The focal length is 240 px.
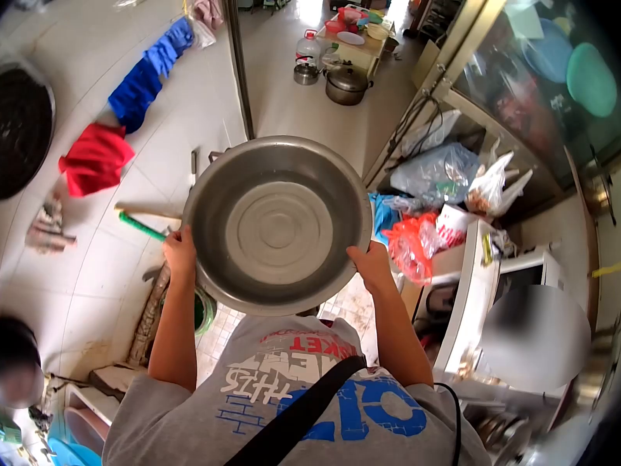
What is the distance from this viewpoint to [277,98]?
69.32 inches

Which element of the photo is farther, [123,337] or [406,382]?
[123,337]

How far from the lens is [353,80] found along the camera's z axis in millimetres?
1608

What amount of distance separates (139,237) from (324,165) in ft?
2.56

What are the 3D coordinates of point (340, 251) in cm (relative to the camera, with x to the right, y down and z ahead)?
(7.3, 4.4, 57.5)

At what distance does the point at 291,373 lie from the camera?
274 millimetres

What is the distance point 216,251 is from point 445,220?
1037 mm

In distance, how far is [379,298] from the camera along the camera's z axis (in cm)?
42.3

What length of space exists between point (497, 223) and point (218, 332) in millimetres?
1738

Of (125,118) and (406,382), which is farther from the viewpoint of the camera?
(125,118)

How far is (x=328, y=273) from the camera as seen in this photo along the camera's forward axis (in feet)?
1.79

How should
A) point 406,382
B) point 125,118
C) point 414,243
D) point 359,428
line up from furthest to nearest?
1. point 414,243
2. point 125,118
3. point 406,382
4. point 359,428

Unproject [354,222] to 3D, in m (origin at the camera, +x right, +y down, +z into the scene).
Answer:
(0.098, -0.023, 0.526)

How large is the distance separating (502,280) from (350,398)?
895 millimetres

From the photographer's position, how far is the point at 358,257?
0.45 metres

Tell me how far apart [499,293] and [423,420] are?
802 millimetres

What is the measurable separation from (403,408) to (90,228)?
34.12 inches

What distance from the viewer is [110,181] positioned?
510mm

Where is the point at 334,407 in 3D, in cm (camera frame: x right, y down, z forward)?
(2.8, 18.1, 20.0)

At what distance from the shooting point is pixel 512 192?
0.81 meters

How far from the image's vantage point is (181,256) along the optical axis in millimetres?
415

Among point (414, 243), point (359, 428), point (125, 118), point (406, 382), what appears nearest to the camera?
point (359, 428)
